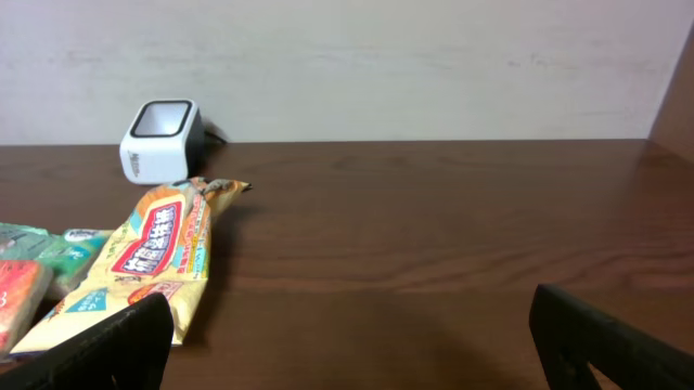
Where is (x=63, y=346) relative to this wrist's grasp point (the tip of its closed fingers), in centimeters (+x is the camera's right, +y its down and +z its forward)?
(-5.3, -0.6, -2.9)

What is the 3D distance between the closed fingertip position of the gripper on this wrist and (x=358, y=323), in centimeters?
20.6

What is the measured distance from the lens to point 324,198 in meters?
0.452

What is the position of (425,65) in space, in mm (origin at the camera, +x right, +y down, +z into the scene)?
(127, -200, 547)

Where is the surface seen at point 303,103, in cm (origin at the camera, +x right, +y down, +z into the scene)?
(-6.7, -14.8, 57.7)

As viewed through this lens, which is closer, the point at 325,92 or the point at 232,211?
the point at 232,211

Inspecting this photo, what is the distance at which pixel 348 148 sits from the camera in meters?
0.585

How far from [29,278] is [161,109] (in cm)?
30.2

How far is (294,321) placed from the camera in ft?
0.952

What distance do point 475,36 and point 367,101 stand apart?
188 millimetres

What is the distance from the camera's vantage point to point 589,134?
0.609 metres

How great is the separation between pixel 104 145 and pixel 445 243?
58.7 cm

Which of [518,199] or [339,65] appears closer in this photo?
[518,199]

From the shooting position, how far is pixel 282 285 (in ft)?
1.063

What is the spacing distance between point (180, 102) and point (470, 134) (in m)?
0.469

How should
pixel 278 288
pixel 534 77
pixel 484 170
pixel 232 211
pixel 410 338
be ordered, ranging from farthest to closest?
pixel 534 77, pixel 484 170, pixel 232 211, pixel 278 288, pixel 410 338

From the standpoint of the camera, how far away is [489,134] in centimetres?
60.8

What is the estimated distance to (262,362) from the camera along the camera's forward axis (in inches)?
10.19

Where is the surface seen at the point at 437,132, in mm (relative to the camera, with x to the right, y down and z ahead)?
(161, -105, 605)

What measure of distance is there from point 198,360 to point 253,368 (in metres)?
0.043

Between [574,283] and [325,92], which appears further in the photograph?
[325,92]

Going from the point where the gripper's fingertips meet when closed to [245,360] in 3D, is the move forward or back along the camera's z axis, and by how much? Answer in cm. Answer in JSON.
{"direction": "forward", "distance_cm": 16.5}

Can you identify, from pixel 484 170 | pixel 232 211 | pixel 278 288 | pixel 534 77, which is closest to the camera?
pixel 278 288

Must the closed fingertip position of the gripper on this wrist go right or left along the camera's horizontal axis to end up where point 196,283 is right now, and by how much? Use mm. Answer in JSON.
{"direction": "left", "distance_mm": 117}

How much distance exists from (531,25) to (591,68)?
12.8cm

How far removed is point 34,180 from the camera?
499 millimetres

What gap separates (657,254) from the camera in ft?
1.179
